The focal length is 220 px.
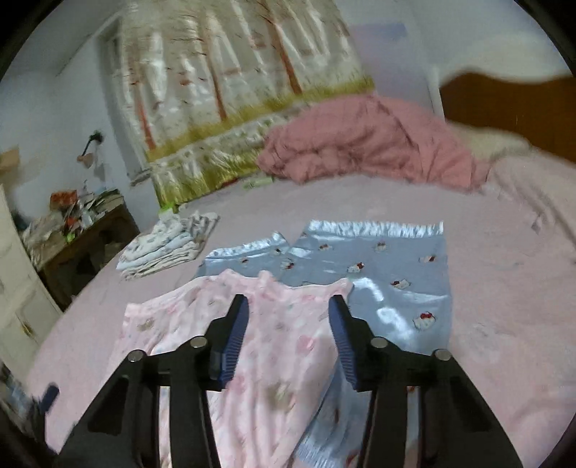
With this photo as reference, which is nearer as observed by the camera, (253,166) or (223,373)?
(223,373)

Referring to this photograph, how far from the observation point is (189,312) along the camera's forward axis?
334 mm

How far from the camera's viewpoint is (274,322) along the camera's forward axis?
11.05 inches

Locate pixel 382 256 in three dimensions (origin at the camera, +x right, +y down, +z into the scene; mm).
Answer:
(156, 23, 344)

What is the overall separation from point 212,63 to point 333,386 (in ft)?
4.85

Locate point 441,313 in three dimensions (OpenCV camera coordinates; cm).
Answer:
(18.1, 8.4, 20.7)

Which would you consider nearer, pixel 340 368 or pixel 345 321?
pixel 345 321

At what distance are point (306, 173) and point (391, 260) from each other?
607mm

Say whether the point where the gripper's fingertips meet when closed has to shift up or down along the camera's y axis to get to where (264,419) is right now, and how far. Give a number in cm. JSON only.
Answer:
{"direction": "down", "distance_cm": 13.1}

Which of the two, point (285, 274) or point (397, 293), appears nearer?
point (397, 293)

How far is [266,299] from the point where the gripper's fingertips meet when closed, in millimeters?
201

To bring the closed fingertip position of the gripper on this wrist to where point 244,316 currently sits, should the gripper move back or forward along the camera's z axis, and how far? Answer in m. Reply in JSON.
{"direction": "back", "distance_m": 0.023}

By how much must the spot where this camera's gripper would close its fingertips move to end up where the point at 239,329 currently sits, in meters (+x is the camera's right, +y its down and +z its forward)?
(-0.024, 0.004, -0.033)

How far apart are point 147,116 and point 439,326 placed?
1.55 m

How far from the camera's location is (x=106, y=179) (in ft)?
4.26

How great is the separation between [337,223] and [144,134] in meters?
1.31

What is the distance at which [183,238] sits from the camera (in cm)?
58.0

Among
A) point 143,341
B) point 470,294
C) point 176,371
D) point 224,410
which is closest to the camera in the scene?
point 176,371

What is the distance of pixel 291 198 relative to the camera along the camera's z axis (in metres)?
0.74

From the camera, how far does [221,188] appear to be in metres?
1.23

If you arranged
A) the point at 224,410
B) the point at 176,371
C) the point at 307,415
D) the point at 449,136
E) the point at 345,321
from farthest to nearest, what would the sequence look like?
the point at 449,136 > the point at 224,410 > the point at 307,415 > the point at 345,321 > the point at 176,371

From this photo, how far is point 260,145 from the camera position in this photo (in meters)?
1.13

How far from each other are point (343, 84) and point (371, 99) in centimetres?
31.5

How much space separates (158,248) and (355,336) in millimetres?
653

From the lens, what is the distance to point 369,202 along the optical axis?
53.8 cm

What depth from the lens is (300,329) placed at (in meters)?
0.26

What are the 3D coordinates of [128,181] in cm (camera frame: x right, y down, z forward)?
(-122.3, -46.7, 132.2)
